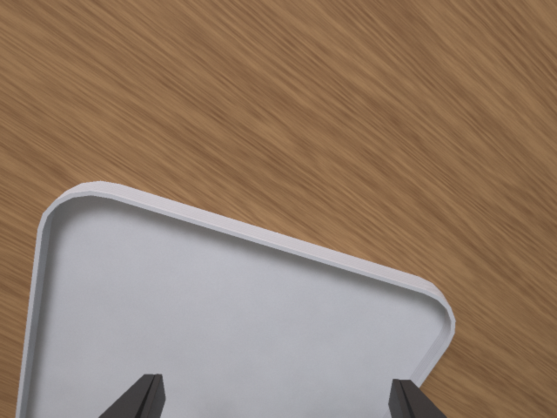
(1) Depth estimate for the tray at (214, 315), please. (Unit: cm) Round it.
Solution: It's 21 cm away.
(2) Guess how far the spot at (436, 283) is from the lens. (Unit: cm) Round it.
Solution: Roughly 20 cm from the viewpoint.
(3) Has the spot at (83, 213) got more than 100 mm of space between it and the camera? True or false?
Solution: True
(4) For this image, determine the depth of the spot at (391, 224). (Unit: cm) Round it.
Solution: Maybe 19 cm.
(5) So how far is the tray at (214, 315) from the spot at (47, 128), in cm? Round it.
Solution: Just about 11 cm.
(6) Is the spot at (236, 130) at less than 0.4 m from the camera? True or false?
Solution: True
